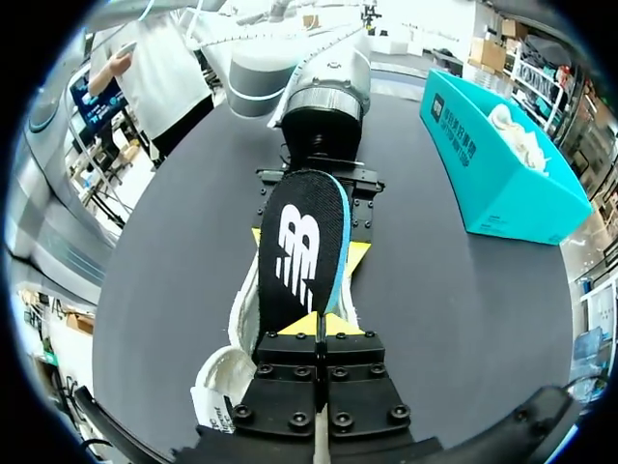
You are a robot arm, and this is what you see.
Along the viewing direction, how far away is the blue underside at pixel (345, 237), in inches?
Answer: I'd estimate 4.1 in.
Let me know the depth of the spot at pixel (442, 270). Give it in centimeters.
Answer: About 21.8 cm.
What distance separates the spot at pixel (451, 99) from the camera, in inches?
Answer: 9.5 in, roughly.
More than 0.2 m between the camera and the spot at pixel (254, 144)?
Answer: yes
